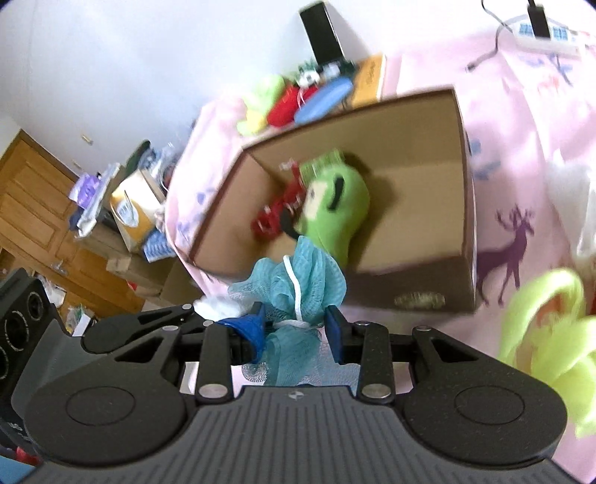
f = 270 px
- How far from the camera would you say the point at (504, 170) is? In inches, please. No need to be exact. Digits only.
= 10
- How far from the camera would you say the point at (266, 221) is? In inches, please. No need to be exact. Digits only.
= 16
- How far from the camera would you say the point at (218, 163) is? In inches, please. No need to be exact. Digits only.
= 28
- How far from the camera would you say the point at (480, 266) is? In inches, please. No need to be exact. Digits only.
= 9
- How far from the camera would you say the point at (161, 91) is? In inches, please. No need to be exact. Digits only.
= 33
